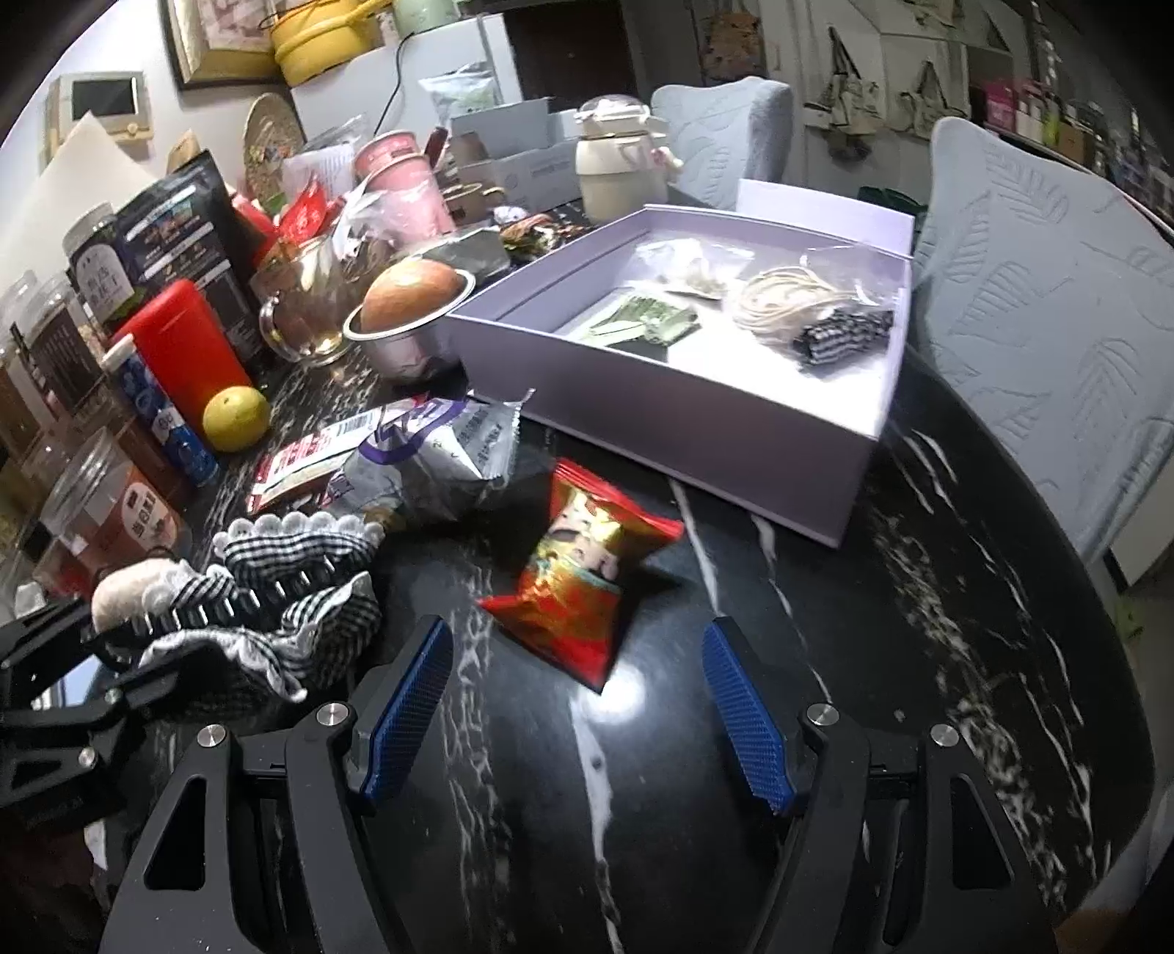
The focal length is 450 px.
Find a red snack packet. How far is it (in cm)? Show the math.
Location: (560, 610)
Endpoints: (536, 653), (624, 494)
Size in the image = √((624 - 536)² + (653 - 494)²) = 182 px
Physical size ≈ 6.4 cm
Depth = focal length × physical size / size in the image = 450 × 6.4 / 182 = 15.8 cm
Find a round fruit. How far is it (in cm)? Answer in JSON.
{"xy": [234, 415], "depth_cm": 26.4}
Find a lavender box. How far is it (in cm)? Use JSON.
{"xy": [752, 428], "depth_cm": 15.4}
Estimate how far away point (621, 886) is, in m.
0.101
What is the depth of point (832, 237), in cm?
24.4
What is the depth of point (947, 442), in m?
0.186
